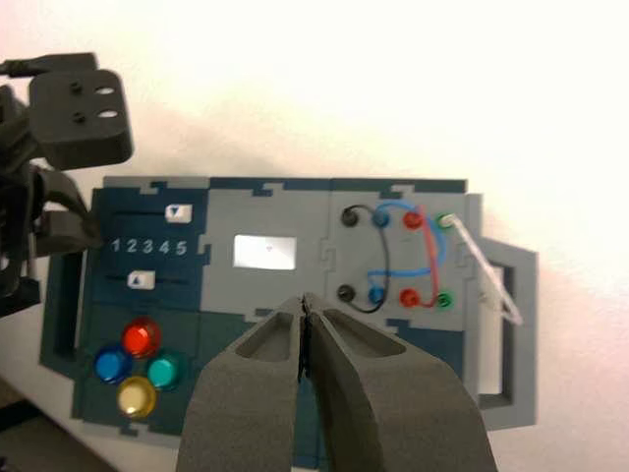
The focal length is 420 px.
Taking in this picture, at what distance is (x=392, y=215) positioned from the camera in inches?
12.67

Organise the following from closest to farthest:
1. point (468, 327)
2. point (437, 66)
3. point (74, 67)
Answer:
point (74, 67), point (468, 327), point (437, 66)

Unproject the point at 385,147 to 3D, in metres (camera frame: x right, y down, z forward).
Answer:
(0.068, -0.087, 0.416)

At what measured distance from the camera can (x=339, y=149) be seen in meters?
0.421

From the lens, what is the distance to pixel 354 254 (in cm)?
32.3

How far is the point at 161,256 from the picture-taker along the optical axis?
34.0 centimetres

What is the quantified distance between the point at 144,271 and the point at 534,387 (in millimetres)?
301

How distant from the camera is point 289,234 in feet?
1.083

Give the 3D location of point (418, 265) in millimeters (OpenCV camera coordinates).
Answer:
(75, 21, 316)

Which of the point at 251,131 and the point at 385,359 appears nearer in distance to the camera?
the point at 385,359

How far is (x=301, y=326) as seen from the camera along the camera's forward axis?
0.359 ft

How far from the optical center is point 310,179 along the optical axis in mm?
332

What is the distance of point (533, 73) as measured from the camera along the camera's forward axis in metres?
0.404

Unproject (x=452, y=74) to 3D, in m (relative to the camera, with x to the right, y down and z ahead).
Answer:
(0.132, -0.156, 0.413)

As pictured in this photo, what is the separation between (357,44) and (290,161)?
0.137 metres

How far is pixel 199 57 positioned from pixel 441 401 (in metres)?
0.461

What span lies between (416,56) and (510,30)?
0.088 metres

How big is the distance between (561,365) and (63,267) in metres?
0.441

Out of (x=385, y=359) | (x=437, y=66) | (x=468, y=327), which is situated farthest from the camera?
(x=437, y=66)

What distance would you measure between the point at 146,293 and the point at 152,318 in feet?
0.069

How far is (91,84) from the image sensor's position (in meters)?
0.206

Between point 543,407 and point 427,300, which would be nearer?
point 427,300

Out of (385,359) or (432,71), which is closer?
(385,359)
